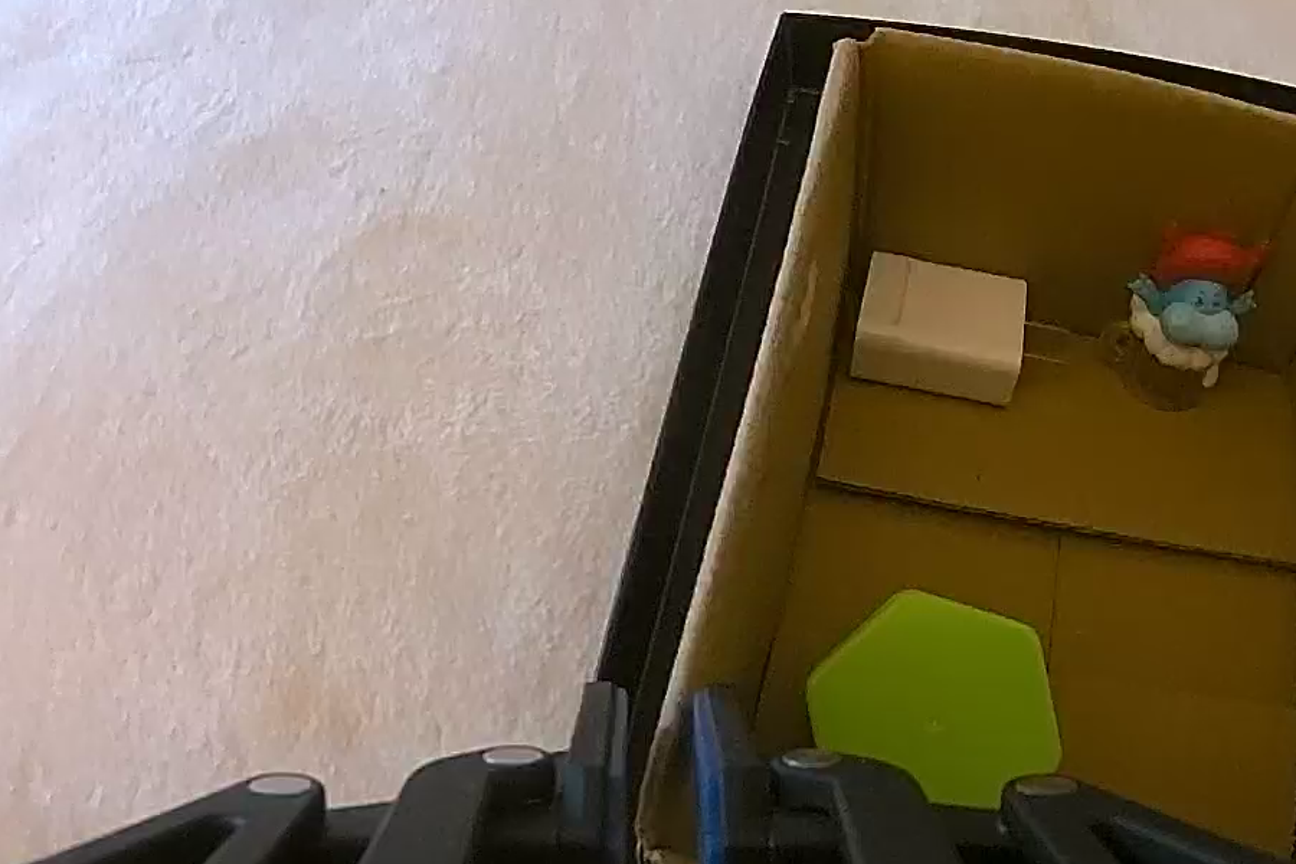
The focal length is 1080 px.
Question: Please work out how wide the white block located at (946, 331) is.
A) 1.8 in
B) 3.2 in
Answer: A)

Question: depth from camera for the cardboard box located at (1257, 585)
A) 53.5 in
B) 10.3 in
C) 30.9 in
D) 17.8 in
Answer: B)

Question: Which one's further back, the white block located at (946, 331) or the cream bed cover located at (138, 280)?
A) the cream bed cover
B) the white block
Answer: A)

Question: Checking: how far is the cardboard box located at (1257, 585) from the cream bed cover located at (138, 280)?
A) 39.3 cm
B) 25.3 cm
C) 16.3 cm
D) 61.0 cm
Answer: A)

